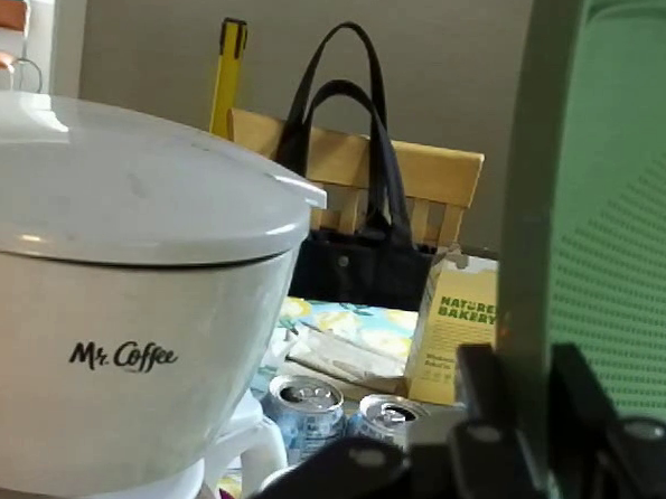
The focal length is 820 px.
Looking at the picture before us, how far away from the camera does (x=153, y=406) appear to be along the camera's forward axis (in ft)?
0.860

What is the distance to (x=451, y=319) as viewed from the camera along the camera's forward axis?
83.4 centimetres

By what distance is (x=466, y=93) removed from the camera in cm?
288.8

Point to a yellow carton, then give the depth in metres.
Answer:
(455,328), 0.835 metres

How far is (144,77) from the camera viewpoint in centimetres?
283.9

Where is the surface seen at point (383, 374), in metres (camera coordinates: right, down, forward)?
(0.058, 0.143, 0.929)

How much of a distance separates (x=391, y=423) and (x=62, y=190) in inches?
14.19

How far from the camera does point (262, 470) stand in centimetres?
39.7

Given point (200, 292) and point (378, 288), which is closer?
point (200, 292)

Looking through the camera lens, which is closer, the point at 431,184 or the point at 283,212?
the point at 283,212

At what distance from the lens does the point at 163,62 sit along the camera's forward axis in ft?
9.271

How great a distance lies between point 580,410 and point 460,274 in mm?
686

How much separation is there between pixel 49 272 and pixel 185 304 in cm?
3.9

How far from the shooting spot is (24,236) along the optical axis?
0.742 feet

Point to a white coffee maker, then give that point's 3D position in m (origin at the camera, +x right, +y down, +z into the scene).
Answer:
(68, 339), at (-0.076, 0.026, 0.242)

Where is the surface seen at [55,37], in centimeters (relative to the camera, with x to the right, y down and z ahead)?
(-90.5, -69.1, 279.2)

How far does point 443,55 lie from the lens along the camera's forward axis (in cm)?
284.7

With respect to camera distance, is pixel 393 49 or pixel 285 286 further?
pixel 393 49

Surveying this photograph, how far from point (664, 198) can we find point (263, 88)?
106.29 inches
